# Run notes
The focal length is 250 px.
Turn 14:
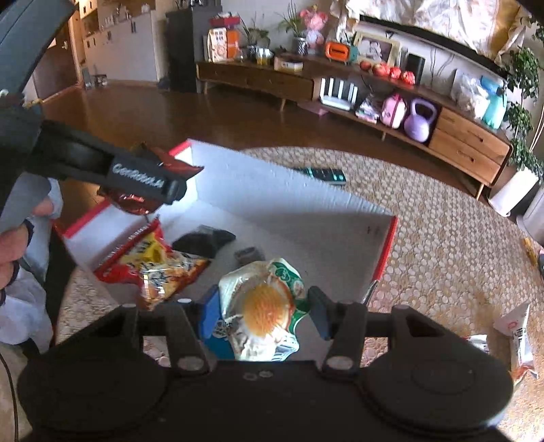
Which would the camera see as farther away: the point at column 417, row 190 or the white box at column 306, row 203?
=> the point at column 417, row 190
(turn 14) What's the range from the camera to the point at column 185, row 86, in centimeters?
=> 216.6 centimeters
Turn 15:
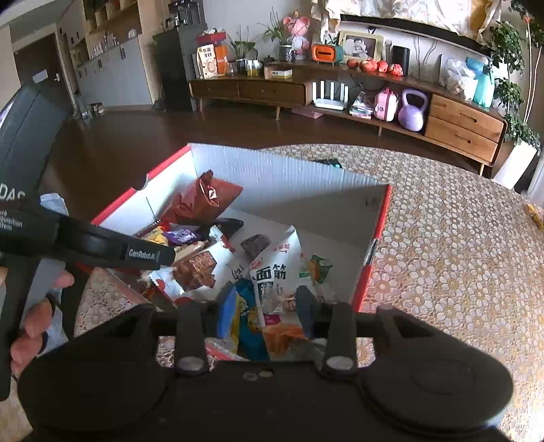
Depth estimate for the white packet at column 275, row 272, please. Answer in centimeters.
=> 22.4 centimeters
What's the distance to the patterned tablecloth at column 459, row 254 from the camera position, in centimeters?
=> 29.7 centimeters
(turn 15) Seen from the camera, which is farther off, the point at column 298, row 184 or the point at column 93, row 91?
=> the point at column 93, row 91
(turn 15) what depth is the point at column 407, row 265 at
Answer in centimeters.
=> 29.8 centimeters
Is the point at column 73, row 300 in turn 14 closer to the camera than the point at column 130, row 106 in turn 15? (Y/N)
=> Y
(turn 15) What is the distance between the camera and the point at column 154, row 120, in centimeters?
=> 230.3 centimeters
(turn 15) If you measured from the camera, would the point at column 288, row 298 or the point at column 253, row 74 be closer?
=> the point at column 288, row 298
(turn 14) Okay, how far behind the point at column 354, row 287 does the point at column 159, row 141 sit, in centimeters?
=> 126.1 centimeters
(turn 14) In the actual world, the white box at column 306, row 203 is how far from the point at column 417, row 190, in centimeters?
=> 30.8 centimeters
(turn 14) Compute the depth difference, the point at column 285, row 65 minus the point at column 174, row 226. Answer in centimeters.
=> 118.8 centimeters
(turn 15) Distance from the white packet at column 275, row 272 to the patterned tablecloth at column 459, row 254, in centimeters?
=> 28.9 centimeters
